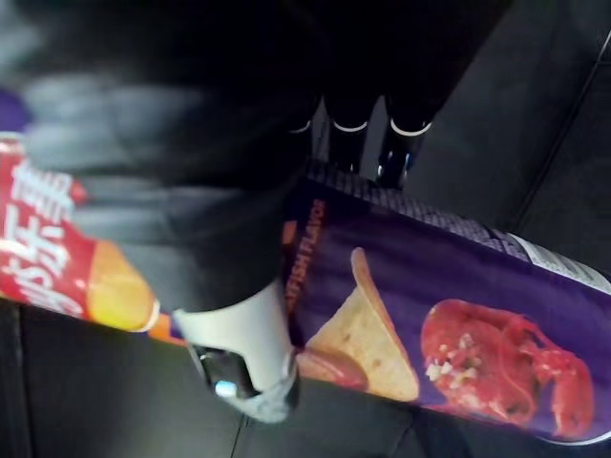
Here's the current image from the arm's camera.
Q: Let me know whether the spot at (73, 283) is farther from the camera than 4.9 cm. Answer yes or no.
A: yes
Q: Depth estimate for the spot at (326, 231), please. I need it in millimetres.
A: 83 mm
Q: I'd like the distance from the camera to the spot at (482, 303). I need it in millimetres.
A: 94 mm
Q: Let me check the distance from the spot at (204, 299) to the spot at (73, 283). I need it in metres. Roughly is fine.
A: 0.04 m
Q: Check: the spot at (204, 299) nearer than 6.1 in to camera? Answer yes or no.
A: yes
